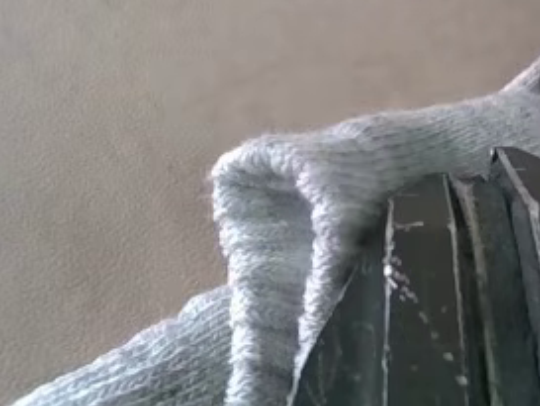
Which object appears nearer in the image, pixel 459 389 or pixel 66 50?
pixel 459 389

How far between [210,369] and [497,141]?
4.5 centimetres

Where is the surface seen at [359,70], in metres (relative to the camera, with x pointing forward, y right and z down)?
(0.156, 0.018, -0.027)

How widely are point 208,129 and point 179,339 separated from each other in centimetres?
6.6

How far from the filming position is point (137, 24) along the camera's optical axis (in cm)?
16.3

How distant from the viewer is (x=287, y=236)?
92 millimetres

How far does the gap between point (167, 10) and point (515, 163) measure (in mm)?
102

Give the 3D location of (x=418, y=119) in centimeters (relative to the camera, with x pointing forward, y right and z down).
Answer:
(9.8, 1.9, -1.1)

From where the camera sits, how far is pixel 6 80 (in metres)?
0.153

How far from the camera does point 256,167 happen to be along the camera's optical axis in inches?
3.70

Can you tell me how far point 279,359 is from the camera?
0.278 feet

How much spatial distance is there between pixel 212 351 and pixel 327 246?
0.017 meters

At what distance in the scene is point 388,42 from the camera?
161 millimetres

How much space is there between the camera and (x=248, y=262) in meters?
0.091

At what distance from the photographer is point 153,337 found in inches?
3.56

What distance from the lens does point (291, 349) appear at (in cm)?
8.5

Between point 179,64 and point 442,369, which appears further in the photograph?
point 179,64

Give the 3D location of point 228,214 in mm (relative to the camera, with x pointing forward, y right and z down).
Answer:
(95, -5, 1)

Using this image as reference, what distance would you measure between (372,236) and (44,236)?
7.3cm
